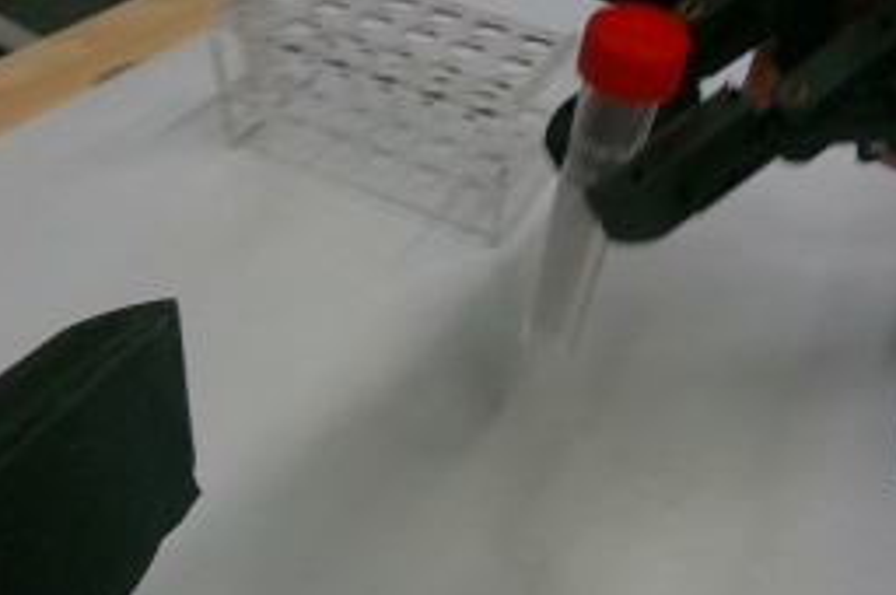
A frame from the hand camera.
Tell me how wide the red cap at pixel x=638, y=40 is. approx. 0.8 inches
So how far away from us is the red cap at pixel x=638, y=40 in this picture? approx. 5.9 inches
